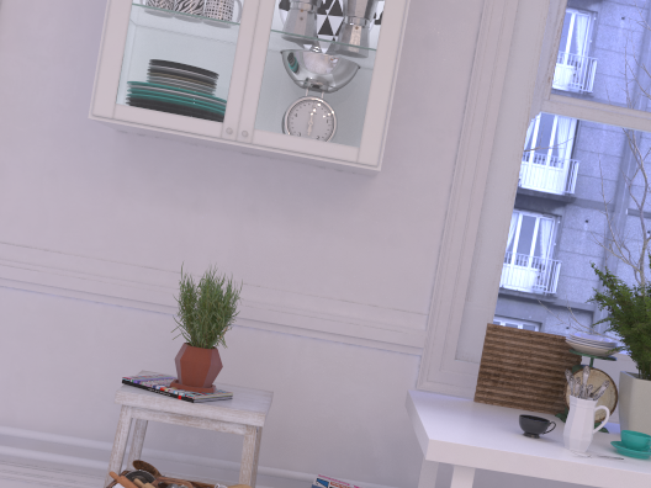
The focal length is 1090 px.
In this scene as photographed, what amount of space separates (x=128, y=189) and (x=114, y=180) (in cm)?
5

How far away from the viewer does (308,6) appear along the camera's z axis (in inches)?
121

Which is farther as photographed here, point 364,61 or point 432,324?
point 432,324

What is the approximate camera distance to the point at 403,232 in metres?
3.49

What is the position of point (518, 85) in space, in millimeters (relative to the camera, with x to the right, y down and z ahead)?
(624, -513, 3515)

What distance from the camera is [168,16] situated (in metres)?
3.09

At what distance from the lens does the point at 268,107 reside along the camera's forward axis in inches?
122

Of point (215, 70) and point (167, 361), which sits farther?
point (167, 361)

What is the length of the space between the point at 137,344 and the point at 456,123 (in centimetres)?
123

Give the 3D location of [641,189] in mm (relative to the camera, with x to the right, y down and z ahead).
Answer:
(2005, -350, 6816)

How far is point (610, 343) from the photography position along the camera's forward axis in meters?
3.04

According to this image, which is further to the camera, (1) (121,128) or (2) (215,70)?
(1) (121,128)

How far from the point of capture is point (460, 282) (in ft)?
11.5

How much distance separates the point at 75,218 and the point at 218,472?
0.92 metres

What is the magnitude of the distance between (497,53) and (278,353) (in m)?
1.19

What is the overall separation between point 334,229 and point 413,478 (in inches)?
33.3

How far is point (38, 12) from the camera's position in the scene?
3.49m

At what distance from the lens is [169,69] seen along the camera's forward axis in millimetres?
3091

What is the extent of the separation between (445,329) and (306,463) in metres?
0.62

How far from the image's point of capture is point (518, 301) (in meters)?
6.84

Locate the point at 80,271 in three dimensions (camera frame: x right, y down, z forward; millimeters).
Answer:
(-761, 88, 3491)
